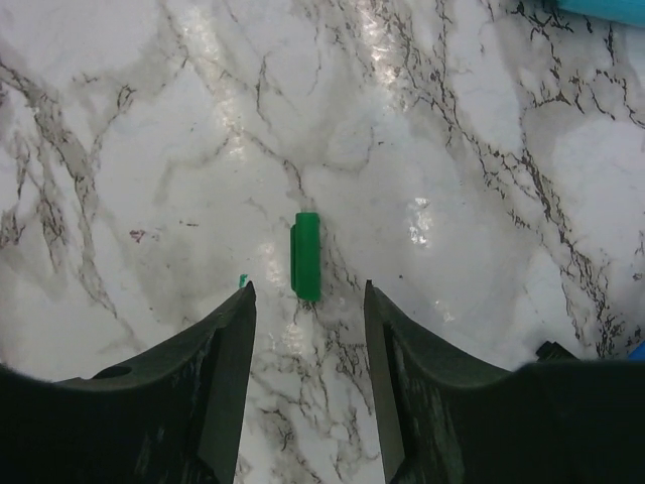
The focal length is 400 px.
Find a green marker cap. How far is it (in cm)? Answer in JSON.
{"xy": [305, 232], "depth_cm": 18.6}
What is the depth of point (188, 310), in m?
0.208
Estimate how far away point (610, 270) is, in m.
0.180
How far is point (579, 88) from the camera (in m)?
0.170
